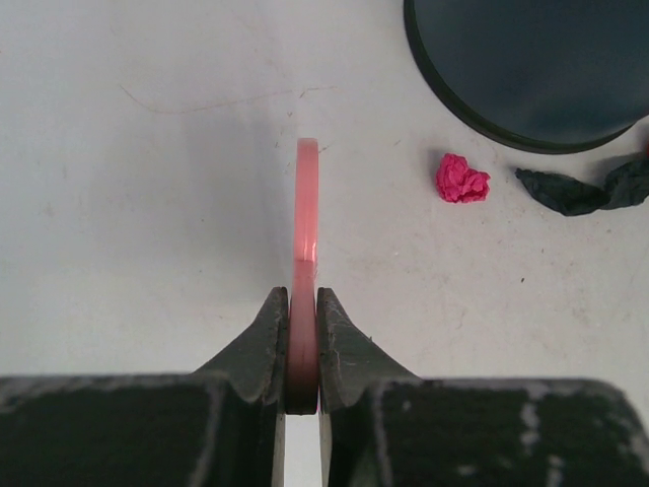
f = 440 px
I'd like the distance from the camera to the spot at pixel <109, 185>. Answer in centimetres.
Around 31.7 cm.
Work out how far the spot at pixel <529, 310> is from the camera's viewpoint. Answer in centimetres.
The camera is 34.0 cm from the spot at pixel <529, 310>.
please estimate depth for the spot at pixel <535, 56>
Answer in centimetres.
Looks like 26.3 cm.
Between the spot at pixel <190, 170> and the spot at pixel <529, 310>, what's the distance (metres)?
It comes to 0.282 m.
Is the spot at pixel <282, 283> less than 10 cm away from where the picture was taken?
no
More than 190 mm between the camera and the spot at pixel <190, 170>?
yes
